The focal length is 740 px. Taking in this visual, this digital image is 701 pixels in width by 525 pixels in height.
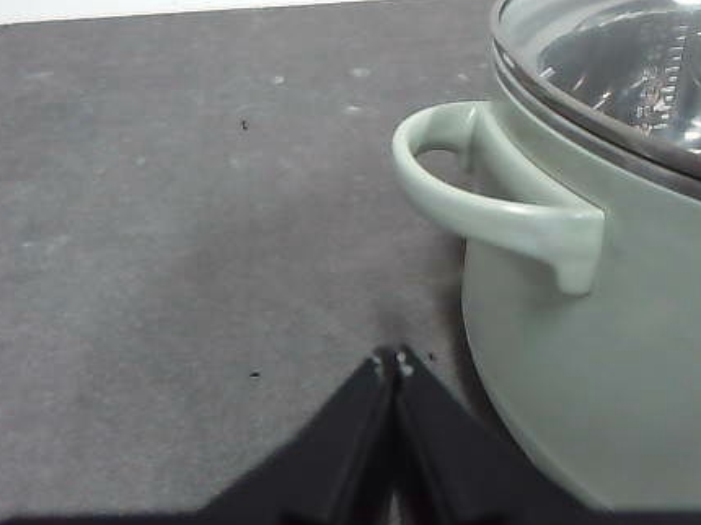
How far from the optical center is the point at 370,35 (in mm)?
652

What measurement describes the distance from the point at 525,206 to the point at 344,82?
410 mm

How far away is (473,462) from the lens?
9.0cm

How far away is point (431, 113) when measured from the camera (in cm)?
21.7

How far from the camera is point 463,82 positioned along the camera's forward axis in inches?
21.75

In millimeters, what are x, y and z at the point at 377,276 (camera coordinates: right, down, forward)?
(13, 7, 357)

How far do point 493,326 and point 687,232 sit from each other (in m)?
0.097

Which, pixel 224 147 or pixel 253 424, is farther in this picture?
pixel 224 147

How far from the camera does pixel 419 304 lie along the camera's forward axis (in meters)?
0.339

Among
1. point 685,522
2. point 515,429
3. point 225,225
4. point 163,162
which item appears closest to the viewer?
point 685,522

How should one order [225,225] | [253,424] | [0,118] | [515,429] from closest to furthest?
1. [515,429]
2. [253,424]
3. [225,225]
4. [0,118]

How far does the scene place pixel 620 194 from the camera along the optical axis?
166 millimetres

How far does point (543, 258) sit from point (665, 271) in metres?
0.028

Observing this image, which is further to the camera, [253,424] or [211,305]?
[211,305]

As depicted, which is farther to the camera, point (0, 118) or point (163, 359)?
point (0, 118)

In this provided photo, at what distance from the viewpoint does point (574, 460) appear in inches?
8.68

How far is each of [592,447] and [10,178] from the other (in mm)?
380

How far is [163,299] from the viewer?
0.352 metres

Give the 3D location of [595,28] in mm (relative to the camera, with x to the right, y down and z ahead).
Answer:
(92, -88, 270)

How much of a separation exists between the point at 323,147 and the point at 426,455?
394 millimetres

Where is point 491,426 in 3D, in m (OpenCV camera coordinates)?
(0.053, 0.061, 0.279)

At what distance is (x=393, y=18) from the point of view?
27.02 inches

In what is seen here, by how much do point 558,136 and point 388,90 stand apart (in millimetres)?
379
